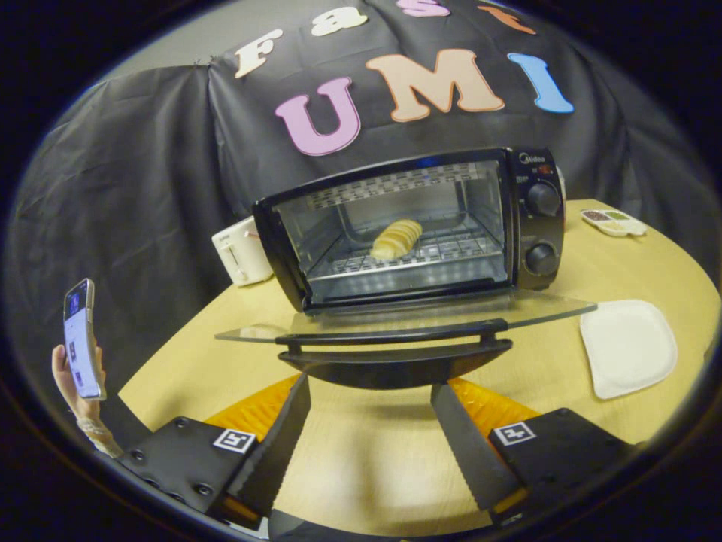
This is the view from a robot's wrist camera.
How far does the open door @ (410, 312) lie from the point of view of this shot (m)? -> approximately 0.32 m
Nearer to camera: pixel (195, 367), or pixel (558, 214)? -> pixel (558, 214)
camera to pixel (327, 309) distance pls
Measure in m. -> approximately 0.34 m
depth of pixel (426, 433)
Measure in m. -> approximately 0.15 m
